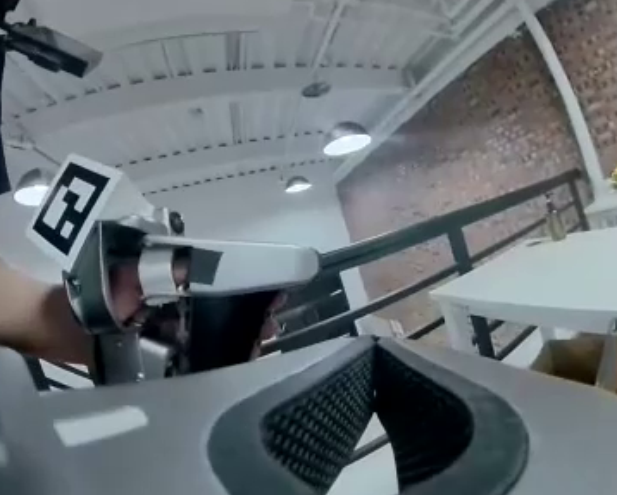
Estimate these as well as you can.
Give me the depth of the surface at column 186, row 364. [cm] Round it. Number only.

17

Can you tell how far the surface at column 560, row 350 is from the camera? [cm] Round it. Number only.

54

In three-dimensional space, how far apart are the surface at column 186, row 364 and the surface at column 173, row 285? [cm] Round it. Number only.

7

Of the surface at column 174, row 226 and the surface at column 264, row 249, is the latter farther from the camera? True or false?

false

Is the surface at column 585, row 378 or is the surface at column 173, row 285 the farther one from the camera?

surface at column 585, row 378

What distance separates the surface at column 161, row 264 from the camera? [cm] Round it. Number only.

13

Between the surface at column 585, row 378 and the surface at column 161, row 264, how far is it? [cm] Round it. Number only.

100

